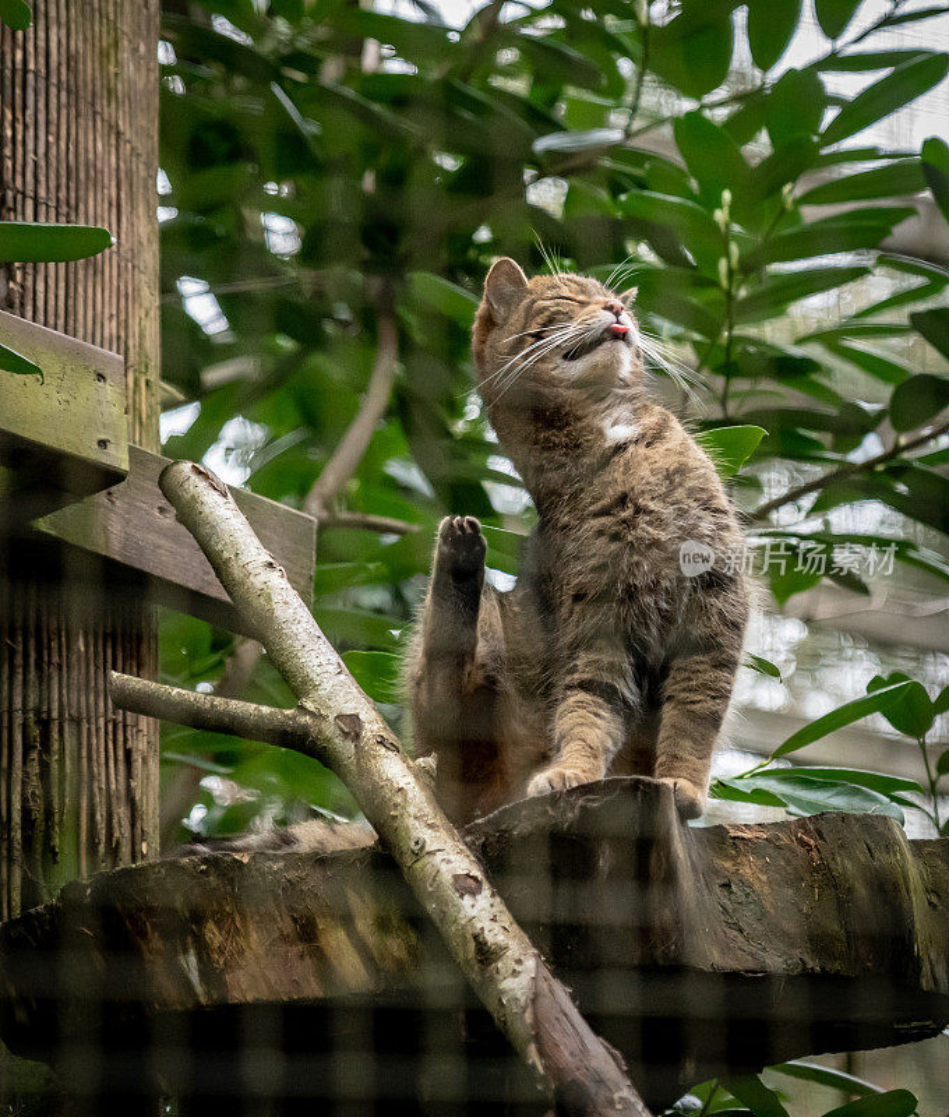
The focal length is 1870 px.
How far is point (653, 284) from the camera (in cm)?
193.8
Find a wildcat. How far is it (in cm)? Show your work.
Location: (582, 573)
Opposite edges: (570, 786), (586, 279)
Size in the image = sqrt((586 - 570)^2 + (786 - 279)^2) = 507 px
True size: about 42.0 cm
Distance = focal length * true size / size in the image = 1870 * 42.0 / 507 = 154.9 cm
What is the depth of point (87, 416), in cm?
141.5
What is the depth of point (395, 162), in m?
2.14
